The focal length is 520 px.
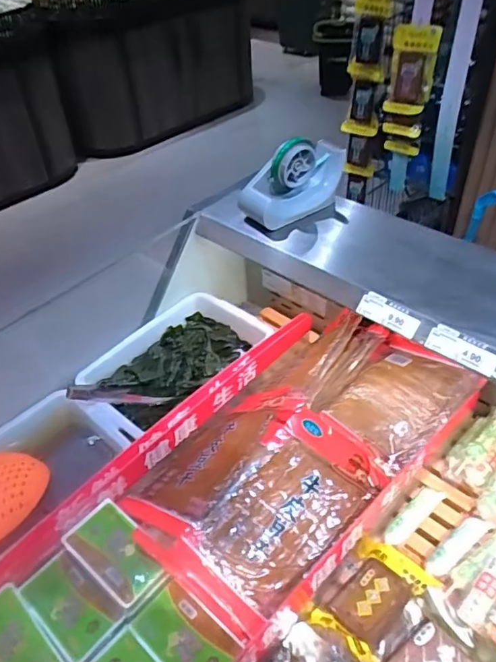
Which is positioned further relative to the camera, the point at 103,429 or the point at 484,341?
the point at 103,429

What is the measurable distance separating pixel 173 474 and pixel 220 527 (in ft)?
0.471

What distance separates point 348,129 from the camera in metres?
1.815

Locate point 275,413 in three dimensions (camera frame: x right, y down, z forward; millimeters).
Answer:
(46, 137, 865)

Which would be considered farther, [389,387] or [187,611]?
[389,387]

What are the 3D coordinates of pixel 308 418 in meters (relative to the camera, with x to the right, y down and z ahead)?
(0.098, 0.143, 0.850)

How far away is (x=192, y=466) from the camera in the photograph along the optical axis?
2.754ft

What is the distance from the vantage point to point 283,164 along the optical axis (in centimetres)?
97.0

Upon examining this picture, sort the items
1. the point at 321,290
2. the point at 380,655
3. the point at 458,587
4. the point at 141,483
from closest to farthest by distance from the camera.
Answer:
the point at 380,655 < the point at 458,587 < the point at 141,483 < the point at 321,290

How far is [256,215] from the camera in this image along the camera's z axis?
3.304 feet

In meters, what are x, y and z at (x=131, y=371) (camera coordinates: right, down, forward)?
(-0.227, 0.078, 1.013)

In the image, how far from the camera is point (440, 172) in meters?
1.727

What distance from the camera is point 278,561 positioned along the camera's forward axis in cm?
72.2

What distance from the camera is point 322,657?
671 millimetres

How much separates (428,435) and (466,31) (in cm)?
123.5

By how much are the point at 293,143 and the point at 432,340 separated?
0.438 metres

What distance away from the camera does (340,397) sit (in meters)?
0.891

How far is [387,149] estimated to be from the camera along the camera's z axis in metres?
1.811

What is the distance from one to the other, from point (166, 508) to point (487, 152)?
4.636 feet

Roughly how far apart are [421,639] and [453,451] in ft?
1.063

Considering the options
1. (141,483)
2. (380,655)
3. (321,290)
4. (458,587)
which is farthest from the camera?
(321,290)

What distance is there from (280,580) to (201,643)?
12.9 centimetres
